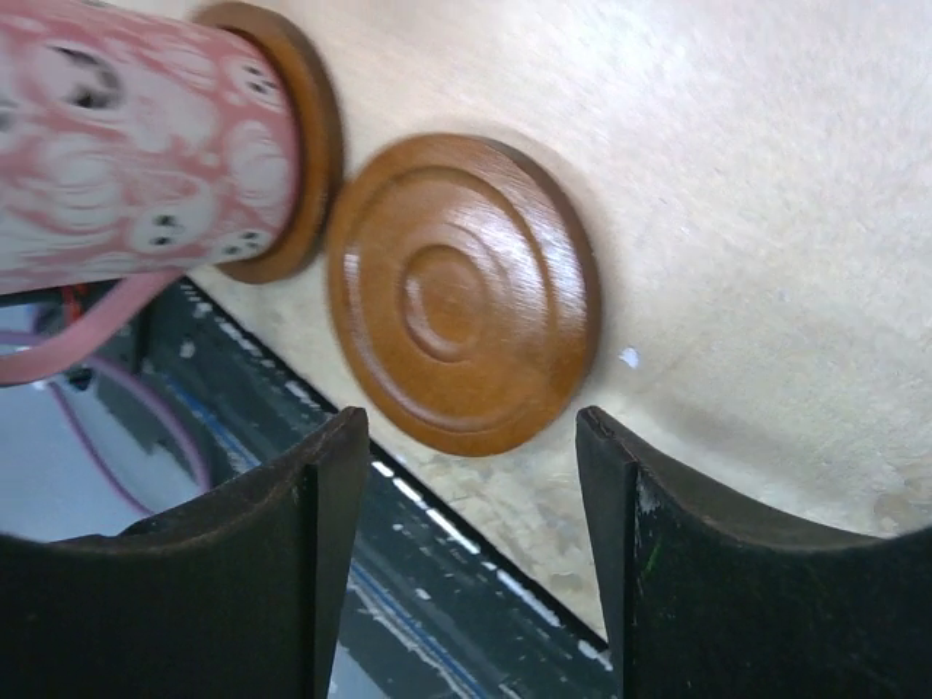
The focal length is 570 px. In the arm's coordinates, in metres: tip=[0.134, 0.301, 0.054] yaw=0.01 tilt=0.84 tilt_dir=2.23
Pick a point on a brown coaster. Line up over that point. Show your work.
Brown coaster: pixel (463, 280)
Where the gripper would land: (542, 380)
Error right in the picture ≈ -0.030 m
Error up in the picture ≈ 0.030 m
Picture right, in the arm's axes = (cos(yaw), sin(yaw)) = (cos(0.01), sin(0.01)) = (1.000, 0.010)
Picture up, in the arm's axes = (-sin(yaw), cos(yaw)) = (-0.010, 1.000)
Move = error right × picture right + error up × picture up = -0.030 × (1.000, 0.010) + 0.030 × (-0.010, 1.000) = (-0.030, 0.030) m
Target = tip + move = (0.134, 0.301) + (-0.030, 0.030) = (0.104, 0.331) m
Length of the move = √((-0.030)² + 0.030²) = 0.042 m
Lined up before moving (within 0.02 m)? 0.042 ≥ 0.02, so no
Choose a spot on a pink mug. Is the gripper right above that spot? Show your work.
Pink mug: pixel (150, 163)
Where the gripper would land: (542, 380)
Error right in the picture ≈ -0.096 m
Error up in the picture ≈ 0.067 m
Picture right, in the arm's axes = (cos(yaw), sin(yaw)) = (cos(0.01), sin(0.01)) = (1.000, 0.010)
Picture up, in the arm's axes = (-sin(yaw), cos(yaw)) = (-0.010, 1.000)
Move = error right × picture right + error up × picture up = -0.096 × (1.000, 0.010) + 0.067 × (-0.010, 1.000) = (-0.097, 0.066) m
Target = tip + move = (0.134, 0.301) + (-0.097, 0.066) = (0.037, 0.367) m
Length of the move = √((-0.097)² + 0.066²) = 0.117 m
Lined up (within 0.02 m)? 0.117 ≥ 0.02, so no
